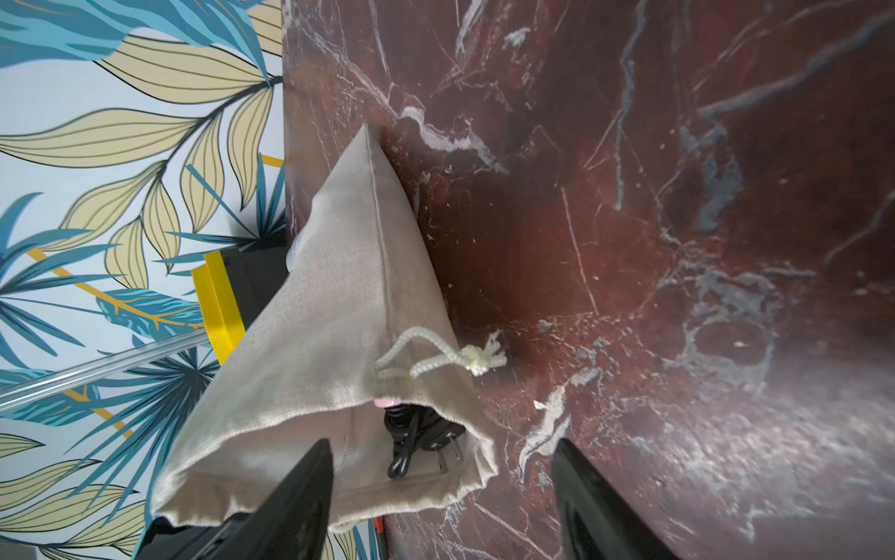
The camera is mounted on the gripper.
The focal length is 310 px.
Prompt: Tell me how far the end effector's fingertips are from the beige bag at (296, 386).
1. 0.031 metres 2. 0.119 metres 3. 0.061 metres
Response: 3

